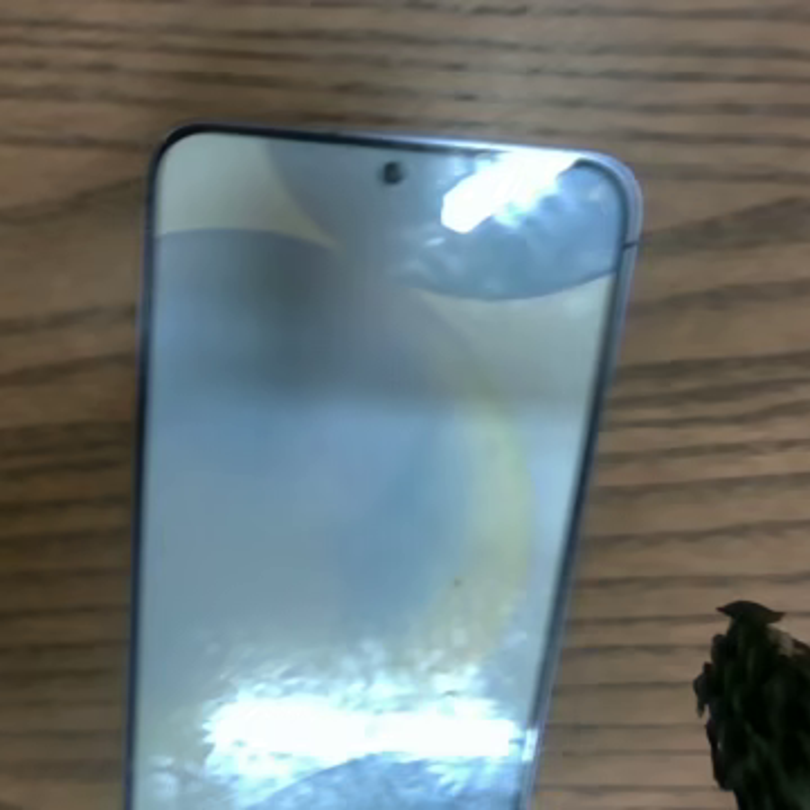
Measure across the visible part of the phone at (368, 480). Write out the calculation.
Actual size ~ 7.4 cm
Edges: (141, 463), (581, 496)
Size in pixels = sqrt((581 - 141)**2 + (496 - 463)**2) = 441 px
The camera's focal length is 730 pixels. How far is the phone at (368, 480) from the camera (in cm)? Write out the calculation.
Depth = focal length * actual size / size in pixels = 730 * 7.4 / 441 = 12.2 cm
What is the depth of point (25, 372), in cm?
12.8
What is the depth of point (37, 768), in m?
0.146
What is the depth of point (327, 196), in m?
0.112
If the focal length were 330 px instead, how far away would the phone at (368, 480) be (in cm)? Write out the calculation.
Depth = focal length * actual size / size in pixels = 330 * 7.4 / 441 = 5.5 cm
